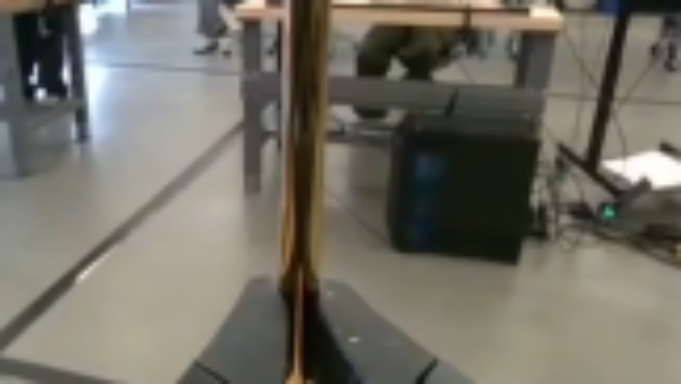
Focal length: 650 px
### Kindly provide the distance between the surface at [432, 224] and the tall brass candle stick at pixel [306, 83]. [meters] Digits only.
2.32

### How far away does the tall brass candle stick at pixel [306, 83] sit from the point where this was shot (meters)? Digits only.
0.10

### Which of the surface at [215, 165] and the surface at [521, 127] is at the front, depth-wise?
surface at [521, 127]

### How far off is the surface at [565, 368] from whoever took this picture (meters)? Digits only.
1.89

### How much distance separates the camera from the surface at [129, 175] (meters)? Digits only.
3.05

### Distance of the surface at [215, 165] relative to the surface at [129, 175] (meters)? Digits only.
0.42

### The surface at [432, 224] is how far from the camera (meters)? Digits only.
2.39

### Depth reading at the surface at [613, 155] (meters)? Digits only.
3.10

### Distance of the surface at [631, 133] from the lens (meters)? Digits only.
3.39

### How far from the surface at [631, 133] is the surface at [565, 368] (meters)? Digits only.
1.86

